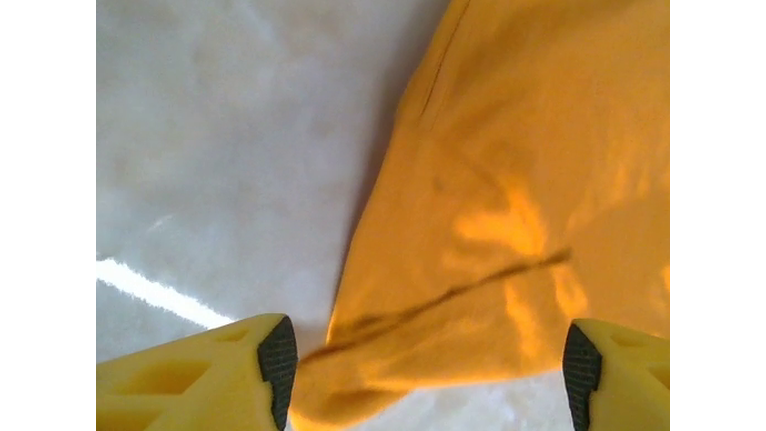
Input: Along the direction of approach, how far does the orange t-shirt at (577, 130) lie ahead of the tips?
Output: 13.4 cm
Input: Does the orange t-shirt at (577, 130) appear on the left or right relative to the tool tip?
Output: right
